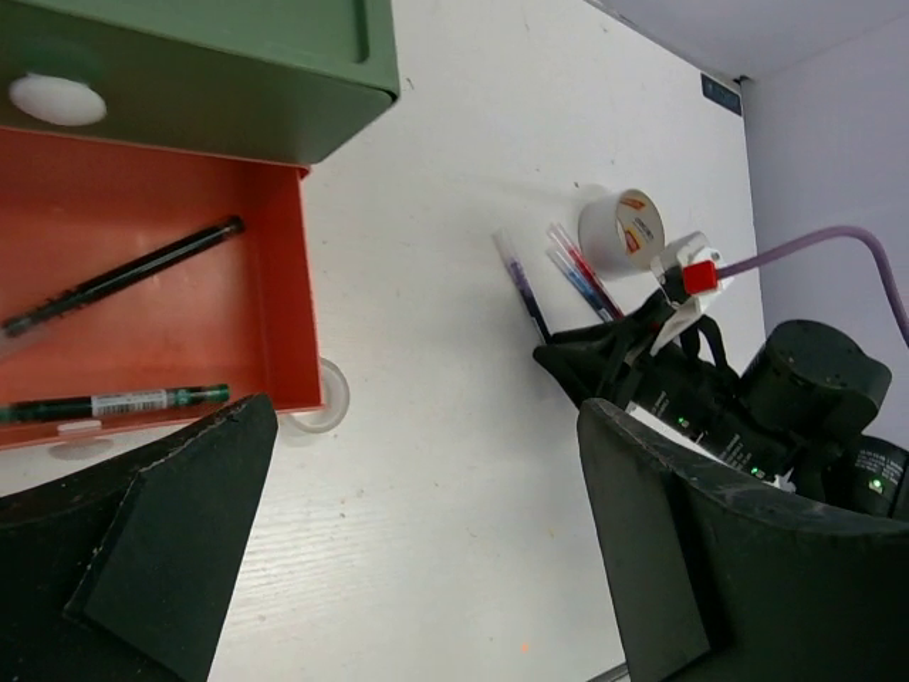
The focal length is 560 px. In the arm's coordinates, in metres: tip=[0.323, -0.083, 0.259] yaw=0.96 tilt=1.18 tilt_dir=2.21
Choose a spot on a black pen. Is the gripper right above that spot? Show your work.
Black pen: pixel (121, 277)
Going straight down, the gripper lands at: (198, 430)
Gap right in the image ≈ -0.059 m
Gap up in the image ≈ 0.065 m
Image right, in the arm's axes = (cos(yaw), sin(yaw)) = (cos(0.96), sin(0.96)) = (0.574, 0.819)
Image up, in the arm's axes = (-sin(yaw), cos(yaw)) = (-0.819, 0.574)
Move = gap right · image right + gap up · image up = -0.059 · (0.574, 0.819) + 0.065 · (-0.819, 0.574) = (-0.087, -0.011) m
New position = tip + move = (0.323, -0.083) + (-0.087, -0.011) = (0.236, -0.094) m
Distance to move = √((-0.087)² + (-0.011)²) = 0.088 m
Lined up (within 0.02 m)? 0.088 ≥ 0.02, so no
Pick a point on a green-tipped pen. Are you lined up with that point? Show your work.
Green-tipped pen: pixel (114, 405)
Going straight down, the gripper lands at: (198, 430)
Gap right in the image ≈ -0.055 m
Gap up in the image ≈ 0.008 m
Image right, in the arm's axes = (cos(yaw), sin(yaw)) = (cos(0.96), sin(0.96)) = (0.574, 0.819)
Image up, in the arm's axes = (-sin(yaw), cos(yaw)) = (-0.819, 0.574)
Move = gap right · image right + gap up · image up = -0.055 · (0.574, 0.819) + 0.008 · (-0.819, 0.574) = (-0.038, -0.040) m
New position = tip + move = (0.323, -0.083) + (-0.038, -0.040) = (0.285, -0.123) m
Distance to move = √((-0.038)² + (-0.040)²) = 0.055 m
Lined up (within 0.02 m)? 0.055 ≥ 0.02, so no
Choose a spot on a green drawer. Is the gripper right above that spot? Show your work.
Green drawer: pixel (213, 85)
Going straight down, the gripper lands at: (198, 430)
Gap right in the image ≈ -0.053 m, ignoring height (the point only appears right of the landing spot because of the viewpoint)
Gap up in the image ≈ 0.095 m
Image right, in the arm's axes = (cos(yaw), sin(yaw)) = (cos(0.96), sin(0.96)) = (0.574, 0.819)
Image up, in the arm's axes = (-sin(yaw), cos(yaw)) = (-0.819, 0.574)
Move = gap right · image right + gap up · image up = -0.053 · (0.574, 0.819) + 0.095 · (-0.819, 0.574) = (-0.108, 0.011) m
New position = tip + move = (0.323, -0.083) + (-0.108, 0.011) = (0.215, -0.072) m
Distance to move = √((-0.108)² + 0.011²) = 0.109 m
Lined up (within 0.02 m)? 0.109 ≥ 0.02, so no
